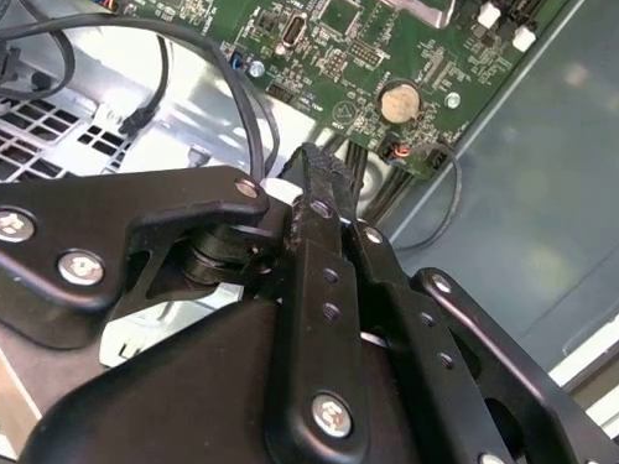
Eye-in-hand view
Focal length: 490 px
The camera is separated from point 603,82 by 0.189m.
Point 190,104 appears at a camera distance of 0.262m.
The distance between the camera and point 129,126 comes out to 0.259m.
Looking through the camera, point 45,371 is about 0.064m away.
The Euclidean distance from point 358,261 to point 129,126 measures 0.188m.
The distance from the camera to point 255,280 is 0.117m.
Between point 358,261 and point 114,422, the more distant from the lens is point 358,261.
